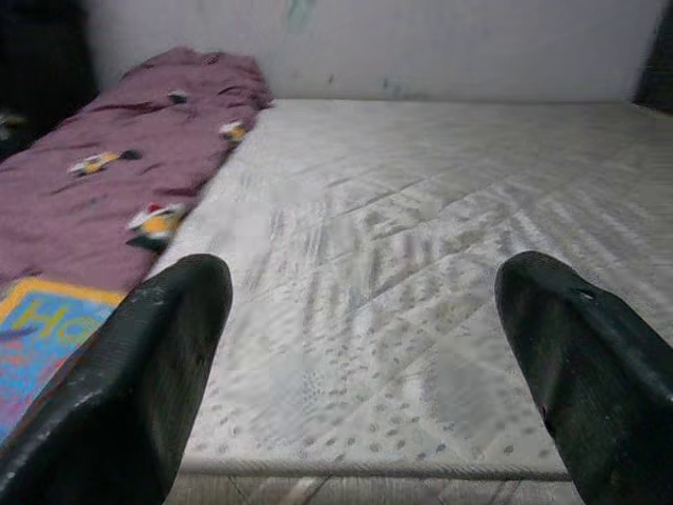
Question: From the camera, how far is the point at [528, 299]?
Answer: ~8.8 centimeters

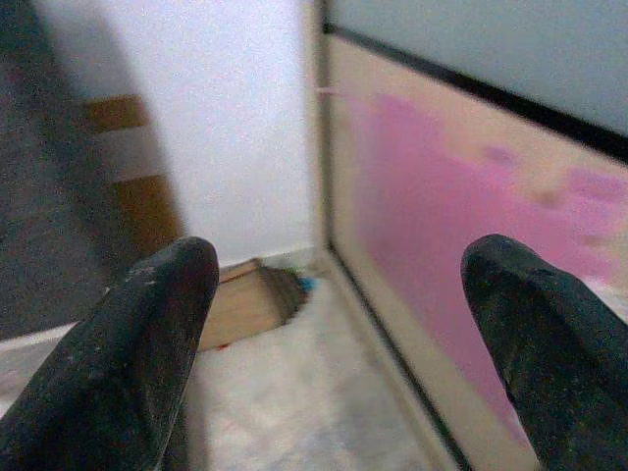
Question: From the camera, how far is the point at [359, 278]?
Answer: ~97.7 centimeters

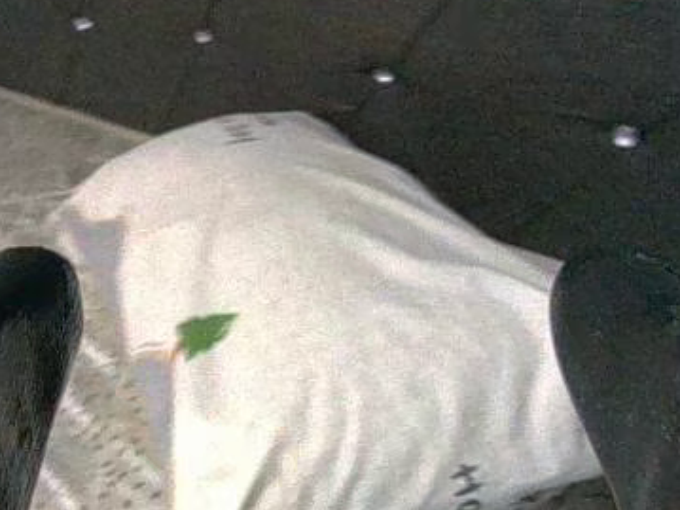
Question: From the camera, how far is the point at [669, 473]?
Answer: ~7.9 centimeters

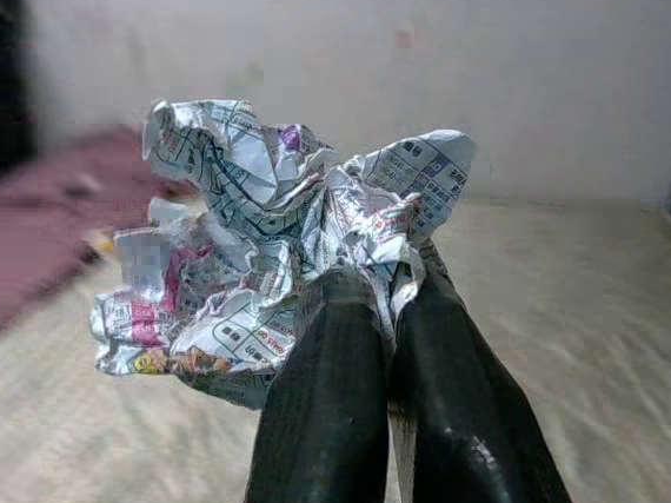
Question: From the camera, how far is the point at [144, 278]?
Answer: ~14.0 centimeters

